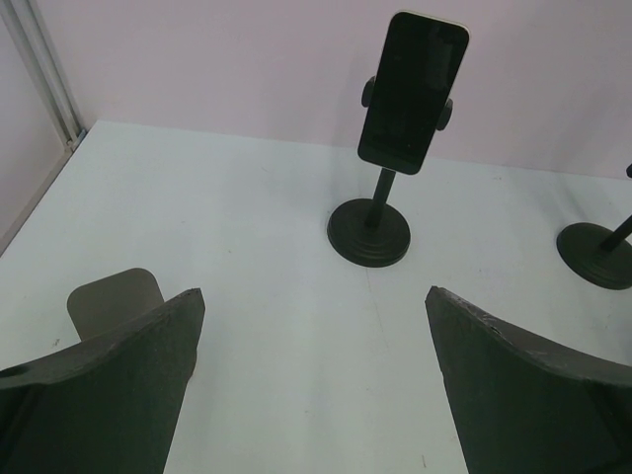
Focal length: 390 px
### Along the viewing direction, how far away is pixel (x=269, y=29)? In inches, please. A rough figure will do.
20 inches

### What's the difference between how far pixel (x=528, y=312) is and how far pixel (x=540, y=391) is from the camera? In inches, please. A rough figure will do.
16 inches

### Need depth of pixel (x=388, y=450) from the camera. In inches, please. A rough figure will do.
14 inches

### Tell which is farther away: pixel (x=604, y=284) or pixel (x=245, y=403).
Pixel (x=604, y=284)

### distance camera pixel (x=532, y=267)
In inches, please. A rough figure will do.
21 inches

